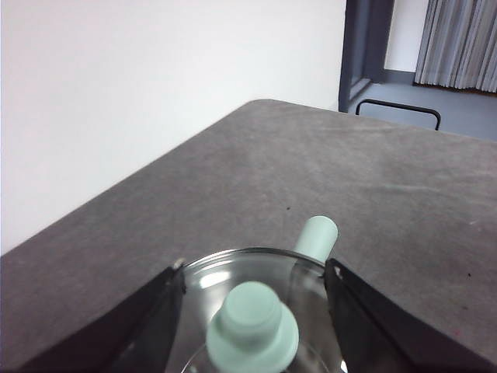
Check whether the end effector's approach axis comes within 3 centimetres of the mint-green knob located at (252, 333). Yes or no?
no
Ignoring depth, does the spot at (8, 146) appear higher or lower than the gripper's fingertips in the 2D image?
In the 2D image, the spot at (8, 146) appears higher than the gripper's fingertips.
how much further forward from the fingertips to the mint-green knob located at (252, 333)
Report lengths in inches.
About 1.2 inches, forward only.
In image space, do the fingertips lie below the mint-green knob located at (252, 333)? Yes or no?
No.
